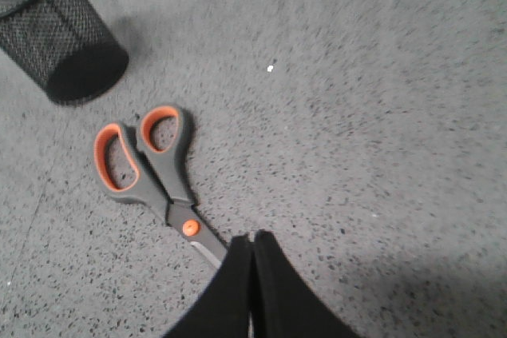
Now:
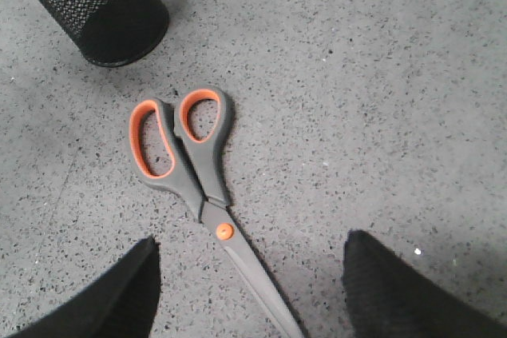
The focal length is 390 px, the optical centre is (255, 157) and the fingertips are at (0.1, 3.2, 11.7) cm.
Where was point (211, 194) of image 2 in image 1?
[175, 196]
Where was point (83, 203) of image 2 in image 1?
[54, 228]
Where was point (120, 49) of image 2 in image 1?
[83, 87]
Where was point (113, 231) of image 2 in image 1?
[84, 248]
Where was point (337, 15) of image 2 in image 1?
[277, 31]
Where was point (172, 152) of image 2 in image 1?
[136, 165]
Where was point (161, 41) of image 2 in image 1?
[122, 77]
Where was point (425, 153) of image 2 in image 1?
[369, 129]
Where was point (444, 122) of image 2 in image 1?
[381, 101]
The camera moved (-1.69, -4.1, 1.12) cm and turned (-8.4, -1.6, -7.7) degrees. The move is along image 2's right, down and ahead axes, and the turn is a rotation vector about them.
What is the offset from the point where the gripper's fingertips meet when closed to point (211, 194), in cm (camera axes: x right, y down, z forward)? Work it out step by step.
Match in image 1: (175, 196)
Lens distortion: small
Without the rotation = (175, 196) rotated by (8.4, 1.6, 7.7) degrees = (186, 129)
Parallax in y = 129 - 194 = -65 px
Pixels from centre = 129 - 157 = -28 px
Depth = (focal length * move down - pixels from centre * move ahead) / parallax = (390 * (-4.1) - (-28) * 1.12) / (-65) = (-1599 - (-31.36)) / (-65) = -1567.64 / (-65) = 24.1 cm
Right of the camera = (x - centre x) * depth / focal length = (211 - 255) * 24.1 / 390 = -2.7 cm
Down from the camera = (y - centre y) * depth / focal length = (194 - 157) * 24.1 / 390 = 2.3 cm
From the fingertips = (right, down, depth) - fingertips = (-2.7, 2.3, 24.1) - (0.1, 3.2, 11.7) = (-2.8, -0.9, 12.4) cm
Would the fingertips close on that exact spot? no
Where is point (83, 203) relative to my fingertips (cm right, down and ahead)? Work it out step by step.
Match in image 1: (54, 228)
Lens distortion: small
Without the rotation = (54, 228) rotated by (8.4, 1.6, 7.7) degrees = (66, 144)
Parallax in y = 144 - 203 = -59 px
Pixels from centre = 144 - 157 = -13 px
Depth = (focal length * move down - pixels from centre * move ahead) / parallax = (390 * (-4.1) - (-13) * 1.12) / (-59) = (-1599 - (-14.56)) / (-59) = -1584.44 / (-59) = 26.9 cm
Right of the camera ~ -11.7 cm
Down from the camera ~ 3.2 cm
From the fingertips = (right, down, depth) - fingertips = (-11.7, 3.2, 26.9) - (0.1, 3.2, 11.7) = (-11.8, 0.0, 15.2) cm
Would the fingertips close on that exact spot? no
